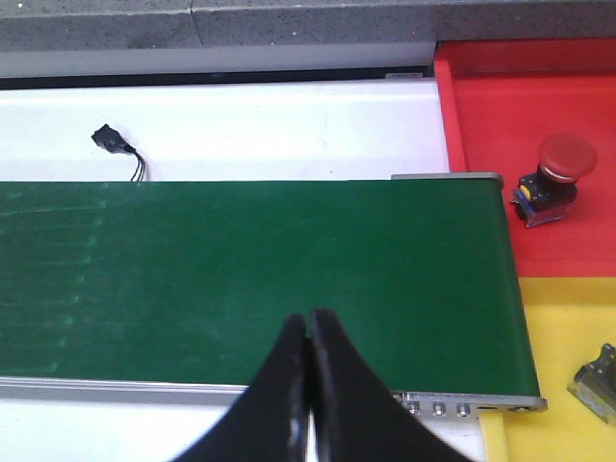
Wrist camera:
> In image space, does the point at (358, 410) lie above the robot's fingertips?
No.
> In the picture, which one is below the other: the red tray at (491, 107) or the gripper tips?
In the picture, the gripper tips are below the red tray at (491, 107).
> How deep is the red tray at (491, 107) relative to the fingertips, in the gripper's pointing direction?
Approx. 0.357 m.
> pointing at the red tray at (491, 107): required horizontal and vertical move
0.176 m to the right and 0.014 m up should do it.
